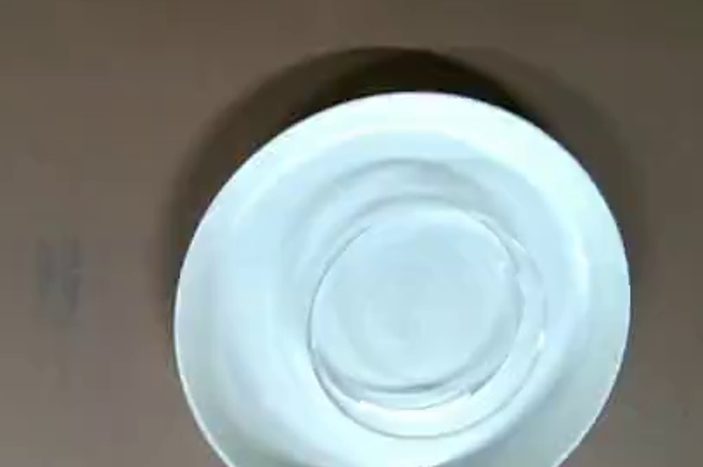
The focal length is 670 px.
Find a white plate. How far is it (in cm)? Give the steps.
Location: (402, 319)
Opposite edges: (184, 384), (621, 238)
Size in the image = sqrt((621 - 184)^2 + (384 - 238)^2) = 461 px
True size ≈ 18.3 cm
Depth = focal length * true size / size in the image = 670 * 18.3 / 461 = 26.6 cm
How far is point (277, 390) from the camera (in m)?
0.286
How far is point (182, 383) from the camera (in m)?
0.265
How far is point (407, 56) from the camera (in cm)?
26.3
